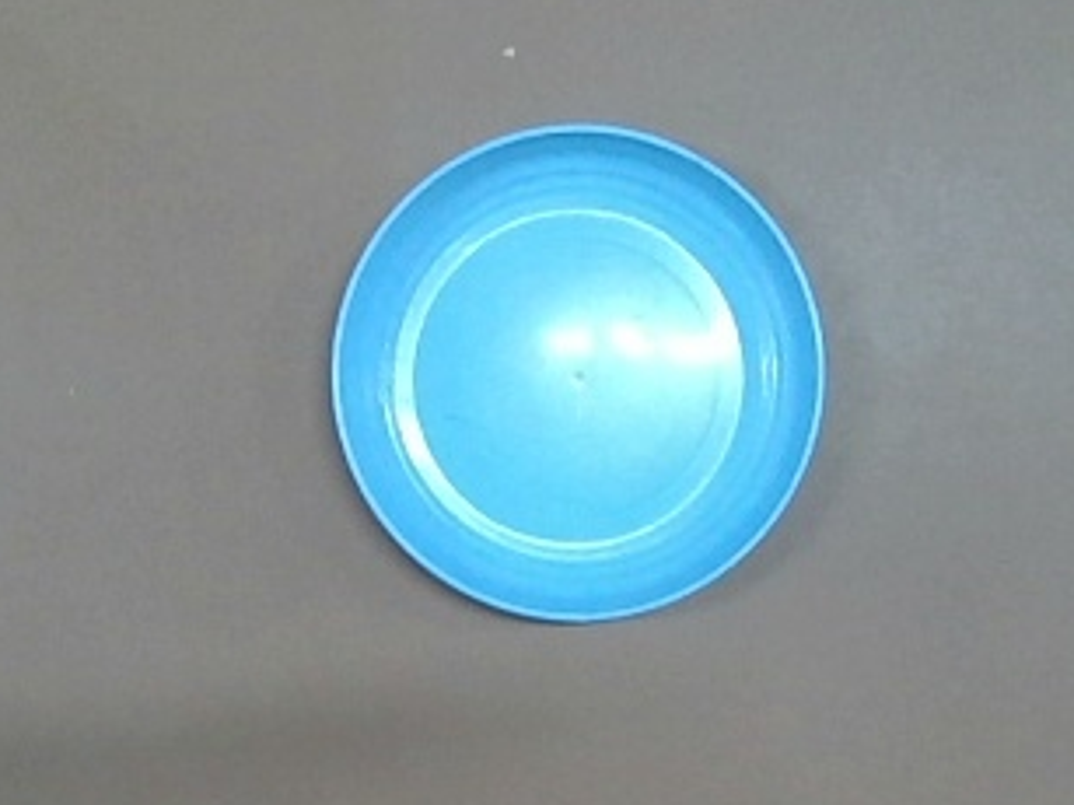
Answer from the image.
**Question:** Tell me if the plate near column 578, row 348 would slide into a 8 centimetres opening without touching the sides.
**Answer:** no

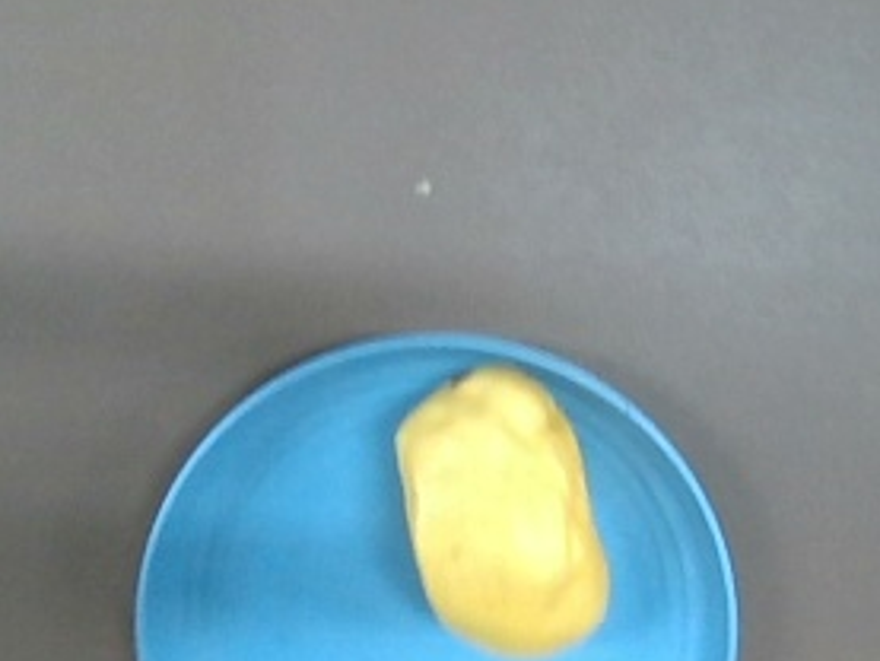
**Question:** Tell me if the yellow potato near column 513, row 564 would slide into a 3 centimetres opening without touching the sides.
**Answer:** no

